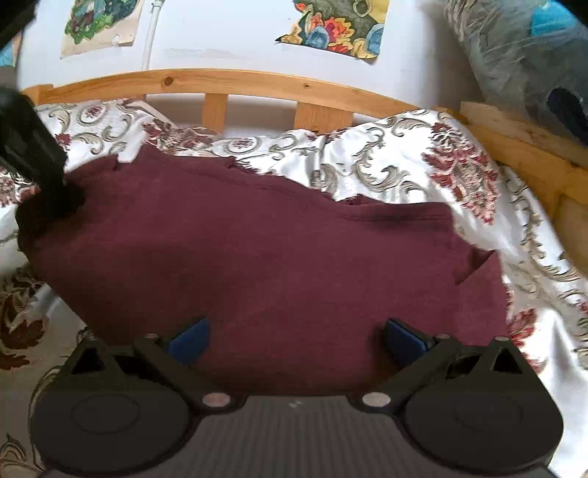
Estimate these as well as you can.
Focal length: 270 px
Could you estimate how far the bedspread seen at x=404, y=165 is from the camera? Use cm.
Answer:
34.6 cm
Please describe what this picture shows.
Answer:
A black gripper is positioned in front of a maroon garment spread over patterned fabric, with a wooden rail and a white wall behind it.
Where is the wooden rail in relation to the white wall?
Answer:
In front of the wall
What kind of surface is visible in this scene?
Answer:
A bed-like surface covered with patterned fabric
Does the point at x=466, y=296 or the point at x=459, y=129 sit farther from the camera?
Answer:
the point at x=459, y=129
